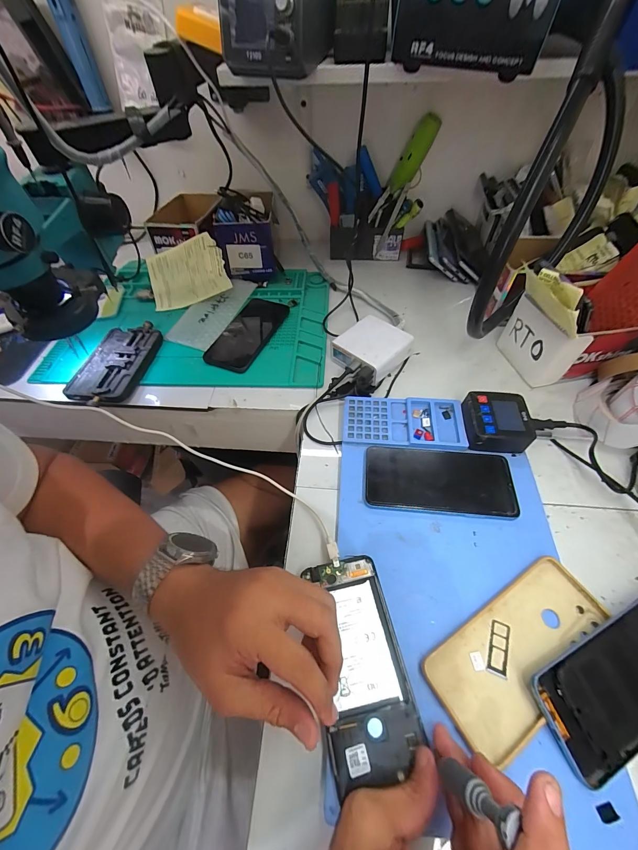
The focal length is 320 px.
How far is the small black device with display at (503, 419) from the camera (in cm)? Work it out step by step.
Edge pixels: (464, 423), (533, 423)
Physical size ≈ 8.7 cm
Size in the image = 533 - 464 = 69 px
Distance = focal length × physical size / size in the image = 320 × 8.7 / 69 = 40.3 cm
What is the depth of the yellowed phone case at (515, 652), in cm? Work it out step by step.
Edge pixels: (453, 724), (588, 592)
Physical size ≈ 16.3 cm
Size in the image = √((588 - 453)² + (724 - 592)²) = 189 px
Distance = focal length × physical size / size in the image = 320 × 16.3 / 189 = 27.6 cm
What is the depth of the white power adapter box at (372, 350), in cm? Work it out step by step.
Edge pixels: (343, 332), (398, 367)
Physical size ≈ 9.6 cm
Size in the image = √((398 - 343)² + (367 - 332)²) = 65 px
Distance = focal length × physical size / size in the image = 320 × 9.6 / 65 = 47.3 cm
